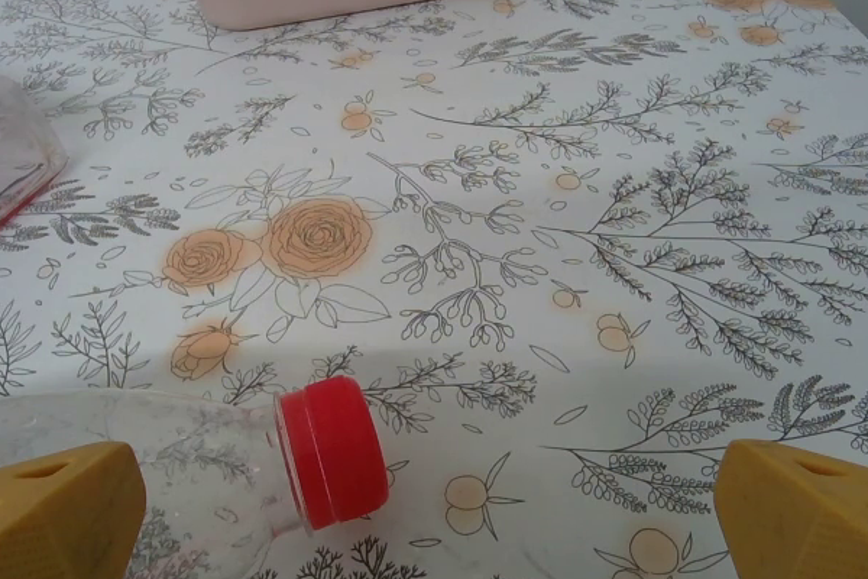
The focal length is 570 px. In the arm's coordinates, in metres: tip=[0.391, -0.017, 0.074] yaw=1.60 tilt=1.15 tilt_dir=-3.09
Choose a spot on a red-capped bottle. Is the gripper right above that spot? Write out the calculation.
Red-capped bottle: at (332, 449)
Where the gripper would land: (441, 558)
Gap right in the picture ≈ -0.022 m
Gap up in the picture ≈ 0.014 m
Picture right, in the arm's axes = (cos(yaw), sin(yaw)) = (cos(1.60), sin(1.60)) = (-0.029, 1.000)
Picture up, in the arm's axes = (-sin(yaw), cos(yaw)) = (-1.000, -0.029)
Move = gap right · picture right + gap up · picture up = -0.022 · (-0.029, 1.000) + 0.014 · (-1.000, -0.029) = (-0.013, -0.022) m
New position = tip + move = (0.391, -0.017) + (-0.013, -0.022) = (0.378, -0.039) m
Length of the move = √((-0.013)² + (-0.022)²) = 0.026 m
Lined up (within 0.02 m)? 0.026 ≥ 0.02, so no
